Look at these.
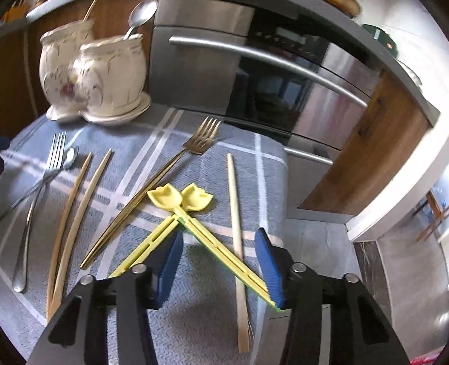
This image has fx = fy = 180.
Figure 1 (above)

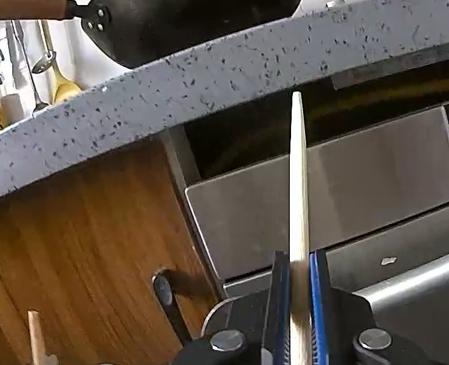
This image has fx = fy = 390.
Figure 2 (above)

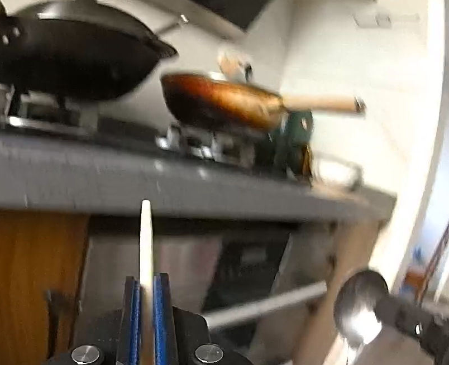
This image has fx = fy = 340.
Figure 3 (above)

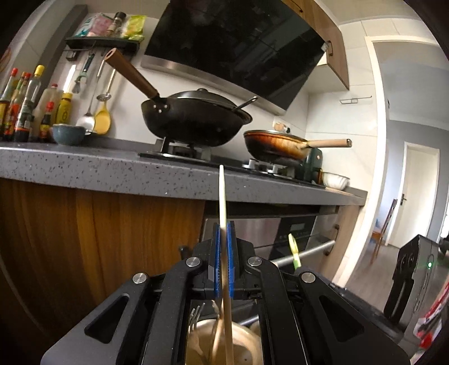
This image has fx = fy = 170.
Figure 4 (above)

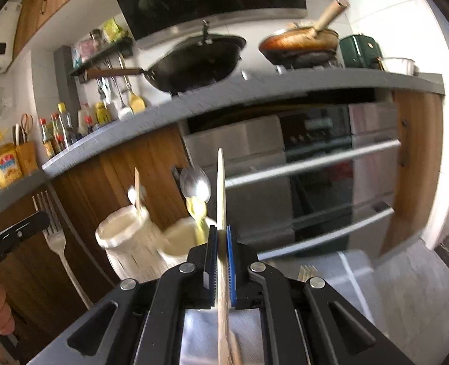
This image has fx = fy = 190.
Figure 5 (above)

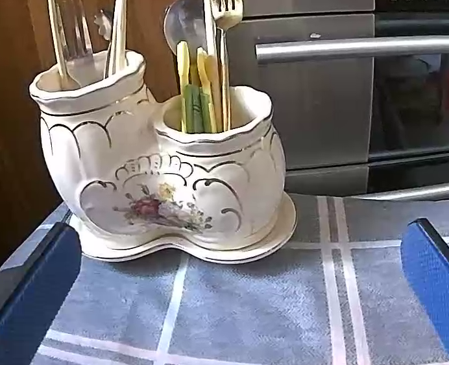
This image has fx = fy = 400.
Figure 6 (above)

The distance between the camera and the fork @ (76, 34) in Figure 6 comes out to 26.8 centimeters.
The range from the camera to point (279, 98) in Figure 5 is 43.7 centimeters.
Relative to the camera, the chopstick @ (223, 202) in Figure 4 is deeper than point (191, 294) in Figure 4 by 7.9 centimeters.
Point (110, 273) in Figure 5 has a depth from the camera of 53.3 centimeters.
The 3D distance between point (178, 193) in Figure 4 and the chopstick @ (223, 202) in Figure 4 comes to 10.8 centimeters.
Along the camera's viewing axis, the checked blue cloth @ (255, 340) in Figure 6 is 24.5 centimeters out.
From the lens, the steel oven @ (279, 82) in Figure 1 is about 37.1 centimeters away.
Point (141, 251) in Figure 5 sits 19.4 centimeters from the camera.
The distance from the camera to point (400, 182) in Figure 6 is 54.0 centimeters.
